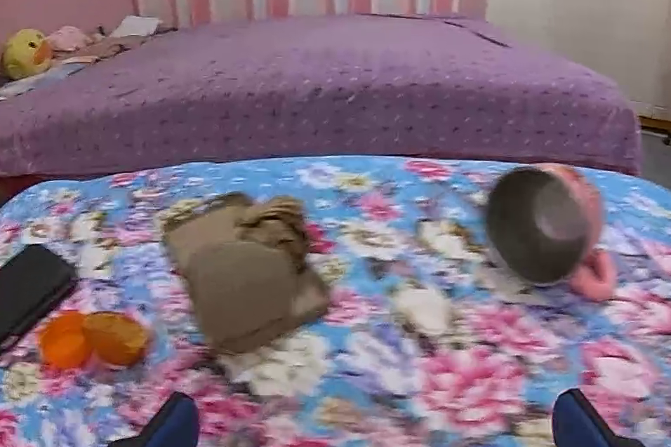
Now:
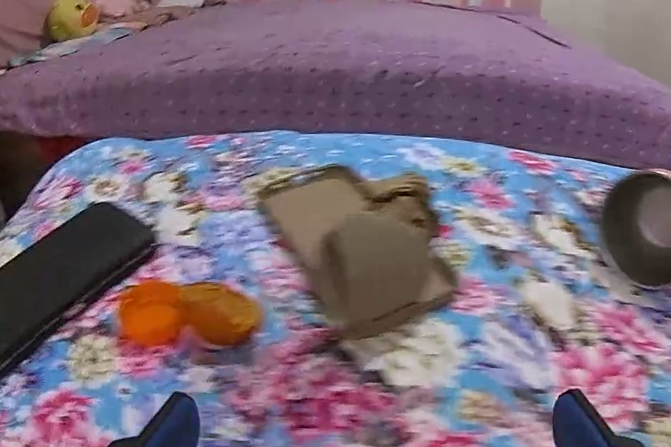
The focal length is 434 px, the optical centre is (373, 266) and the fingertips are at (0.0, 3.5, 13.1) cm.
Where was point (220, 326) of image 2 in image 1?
[118, 349]
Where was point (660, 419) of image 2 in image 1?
[536, 421]
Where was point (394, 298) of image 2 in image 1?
[258, 316]
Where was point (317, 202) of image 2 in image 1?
[204, 231]
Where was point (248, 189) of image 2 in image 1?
[157, 223]
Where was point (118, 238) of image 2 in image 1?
[45, 276]
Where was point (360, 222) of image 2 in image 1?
[215, 250]
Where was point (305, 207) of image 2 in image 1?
[190, 237]
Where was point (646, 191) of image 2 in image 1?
[537, 188]
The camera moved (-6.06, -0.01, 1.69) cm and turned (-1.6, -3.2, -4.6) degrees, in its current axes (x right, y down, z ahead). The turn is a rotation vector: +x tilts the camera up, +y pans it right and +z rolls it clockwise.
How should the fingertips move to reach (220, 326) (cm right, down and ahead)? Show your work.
Same point in image 1: (118, 349)
Lens distortion: too large to triangulate
Depth by eye ~ 19.9 cm
Right of the camera ~ -7.4 cm
Down from the camera ~ 2.9 cm
Offset = (right, down, depth) - fingertips = (-7.4, 2.9, 19.9) - (0.0, 3.5, 13.1) = (-7.4, -0.6, 6.8) cm
If I closed now, would that point be between the fingertips? no
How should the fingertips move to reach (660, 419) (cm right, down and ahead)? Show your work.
Same point in image 1: (536, 421)
Lens distortion: too large to triangulate
Depth by eye ~ 17.5 cm
Right of the camera ~ 14.7 cm
Down from the camera ~ 7.8 cm
Offset = (right, down, depth) - fingertips = (14.7, 7.8, 17.5) - (0.0, 3.5, 13.1) = (14.7, 4.3, 4.4) cm
If I closed now, would that point be between the fingertips? no
